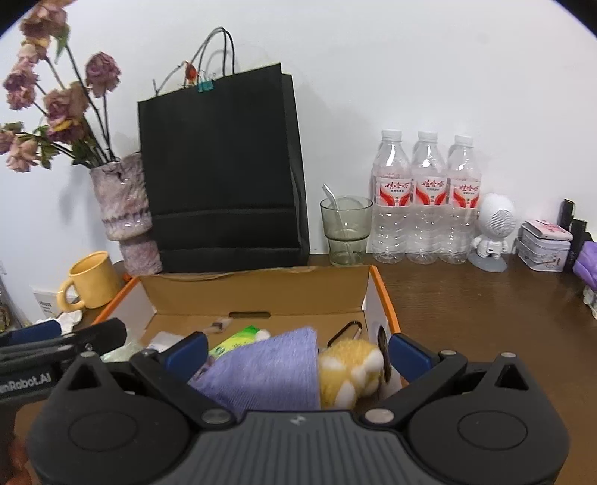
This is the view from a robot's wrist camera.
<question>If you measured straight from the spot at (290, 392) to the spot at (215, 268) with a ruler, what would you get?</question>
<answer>Approximately 304 mm</answer>
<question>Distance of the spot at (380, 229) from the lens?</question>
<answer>Approximately 448 mm</answer>
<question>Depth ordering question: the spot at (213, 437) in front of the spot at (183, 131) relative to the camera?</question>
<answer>Yes</answer>
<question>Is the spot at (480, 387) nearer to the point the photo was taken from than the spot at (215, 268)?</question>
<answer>Yes</answer>
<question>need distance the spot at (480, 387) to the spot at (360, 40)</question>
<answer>Approximately 496 mm</answer>
